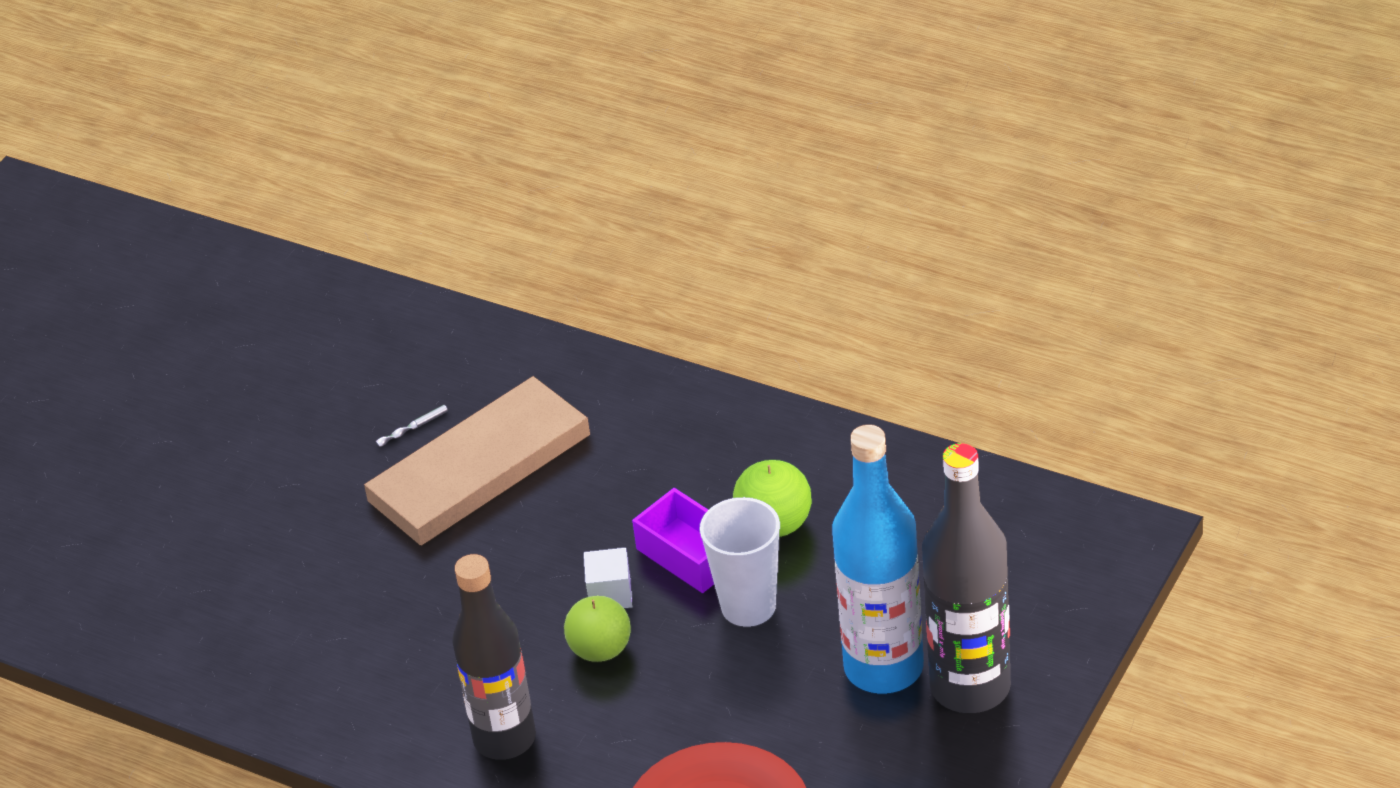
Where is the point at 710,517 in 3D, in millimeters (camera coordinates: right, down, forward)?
(10, 117, 3142)

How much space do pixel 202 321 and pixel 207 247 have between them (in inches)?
4.81

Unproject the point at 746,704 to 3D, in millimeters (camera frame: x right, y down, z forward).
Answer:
(44, 292, 3110)

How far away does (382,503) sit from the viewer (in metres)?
3.319

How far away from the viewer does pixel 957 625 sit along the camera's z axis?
2997mm

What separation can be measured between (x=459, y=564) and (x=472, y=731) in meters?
0.207

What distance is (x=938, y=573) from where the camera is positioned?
2.961 metres

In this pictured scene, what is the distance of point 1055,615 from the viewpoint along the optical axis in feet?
10.360

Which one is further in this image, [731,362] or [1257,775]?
[731,362]

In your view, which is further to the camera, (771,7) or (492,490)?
(771,7)

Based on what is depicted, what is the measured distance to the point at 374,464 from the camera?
338.7cm

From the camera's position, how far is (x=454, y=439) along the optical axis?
3.367 metres

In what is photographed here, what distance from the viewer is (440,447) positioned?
336.0cm

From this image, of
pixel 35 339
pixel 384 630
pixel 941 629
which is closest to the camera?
pixel 941 629

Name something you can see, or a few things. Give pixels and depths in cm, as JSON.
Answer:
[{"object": "box", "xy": [476, 460], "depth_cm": 334.2}, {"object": "cup", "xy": [743, 558], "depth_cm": 310.0}]

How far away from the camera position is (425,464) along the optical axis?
3344 mm

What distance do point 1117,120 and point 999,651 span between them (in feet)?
6.420

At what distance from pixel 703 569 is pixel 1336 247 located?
1.711 meters
